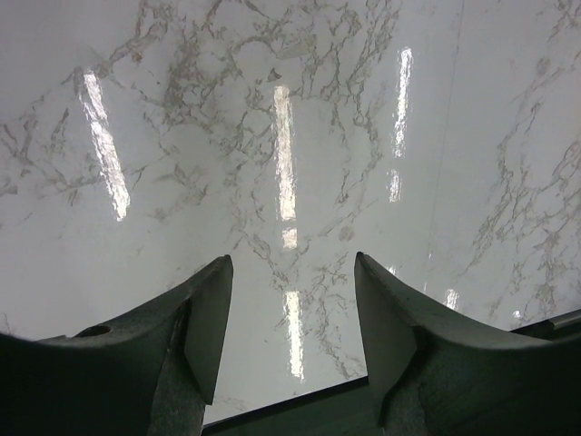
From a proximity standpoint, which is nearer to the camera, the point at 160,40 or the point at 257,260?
the point at 160,40

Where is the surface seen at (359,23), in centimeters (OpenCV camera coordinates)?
(3.8, -11.7, 21.1)

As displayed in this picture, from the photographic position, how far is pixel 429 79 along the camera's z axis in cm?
24.1

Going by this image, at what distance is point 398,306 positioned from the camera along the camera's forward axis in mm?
91

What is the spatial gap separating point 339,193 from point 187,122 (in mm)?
113

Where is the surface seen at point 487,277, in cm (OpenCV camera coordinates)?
(19.0, 5.8, 35.0)

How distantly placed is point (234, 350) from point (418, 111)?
0.231 metres

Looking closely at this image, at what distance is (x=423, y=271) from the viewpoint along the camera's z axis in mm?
317

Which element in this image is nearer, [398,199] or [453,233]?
[398,199]

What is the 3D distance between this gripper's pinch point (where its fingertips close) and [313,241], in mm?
119

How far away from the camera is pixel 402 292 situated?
100 millimetres

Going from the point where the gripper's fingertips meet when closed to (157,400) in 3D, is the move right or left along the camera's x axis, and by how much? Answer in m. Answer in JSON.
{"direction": "left", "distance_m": 0.026}

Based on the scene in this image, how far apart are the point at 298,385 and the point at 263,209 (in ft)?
0.607

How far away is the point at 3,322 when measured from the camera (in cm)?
22.0

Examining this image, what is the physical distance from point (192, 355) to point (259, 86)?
163 millimetres

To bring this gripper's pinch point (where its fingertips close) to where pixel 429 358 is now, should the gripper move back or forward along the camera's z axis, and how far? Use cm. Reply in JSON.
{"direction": "back", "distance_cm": 8.3}

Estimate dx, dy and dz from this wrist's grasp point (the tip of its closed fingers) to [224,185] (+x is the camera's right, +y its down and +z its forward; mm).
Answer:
(-44, -40, 79)

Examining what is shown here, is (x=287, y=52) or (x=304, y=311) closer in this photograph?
(x=287, y=52)

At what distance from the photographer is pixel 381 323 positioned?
0.339 ft

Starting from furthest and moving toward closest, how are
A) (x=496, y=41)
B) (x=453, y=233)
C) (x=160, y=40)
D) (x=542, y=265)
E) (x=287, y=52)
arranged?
(x=542, y=265)
(x=453, y=233)
(x=496, y=41)
(x=287, y=52)
(x=160, y=40)

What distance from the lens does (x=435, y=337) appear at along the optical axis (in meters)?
0.067

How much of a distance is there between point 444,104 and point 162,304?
0.781 feet

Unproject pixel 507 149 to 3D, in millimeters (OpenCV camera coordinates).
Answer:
(173, -57, 288)

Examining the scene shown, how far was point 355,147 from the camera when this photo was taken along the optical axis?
24.5cm

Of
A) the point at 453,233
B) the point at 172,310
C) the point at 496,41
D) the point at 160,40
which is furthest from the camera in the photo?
the point at 453,233

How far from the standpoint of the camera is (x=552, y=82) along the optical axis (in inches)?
10.79

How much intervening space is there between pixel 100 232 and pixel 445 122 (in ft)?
0.807
